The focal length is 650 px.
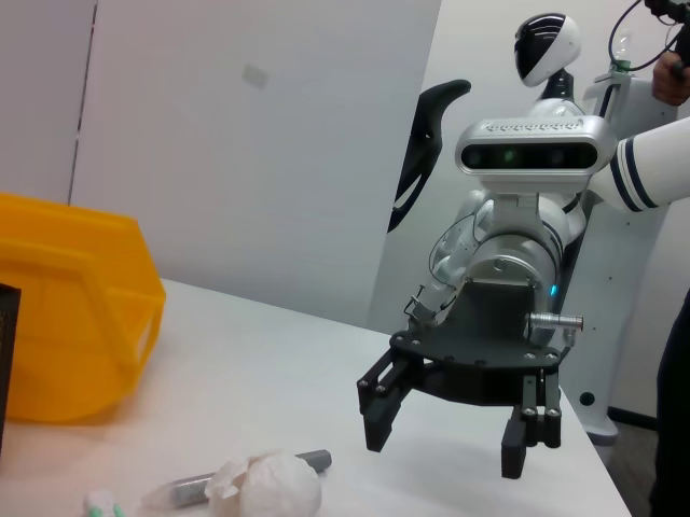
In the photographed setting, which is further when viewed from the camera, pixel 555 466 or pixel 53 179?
pixel 53 179

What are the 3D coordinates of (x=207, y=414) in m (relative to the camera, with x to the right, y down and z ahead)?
(-0.098, 0.115, 0.496)

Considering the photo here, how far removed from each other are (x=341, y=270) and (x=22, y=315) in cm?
51.2

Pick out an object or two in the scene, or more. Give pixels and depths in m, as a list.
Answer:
- trash can (65,312): 0.407 m
- paper ball (275,486): 0.351 m

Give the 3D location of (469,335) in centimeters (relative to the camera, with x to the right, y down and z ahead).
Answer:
(8.2, 4.6, 41.2)

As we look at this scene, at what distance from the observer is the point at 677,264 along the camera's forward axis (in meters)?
2.591

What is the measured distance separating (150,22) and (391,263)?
1.937m

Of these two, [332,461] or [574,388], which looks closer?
[332,461]

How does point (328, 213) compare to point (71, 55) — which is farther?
point (328, 213)

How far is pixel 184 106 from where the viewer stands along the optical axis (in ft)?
2.680

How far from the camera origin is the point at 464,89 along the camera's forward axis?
2.109 m

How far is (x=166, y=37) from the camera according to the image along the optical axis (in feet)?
2.617

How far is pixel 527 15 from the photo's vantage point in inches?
96.31

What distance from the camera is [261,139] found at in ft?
2.732

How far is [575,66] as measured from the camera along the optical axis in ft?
8.190

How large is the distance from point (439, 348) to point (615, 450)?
7.393 ft

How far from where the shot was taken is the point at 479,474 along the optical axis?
1.624 feet

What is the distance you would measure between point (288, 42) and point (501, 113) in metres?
1.869
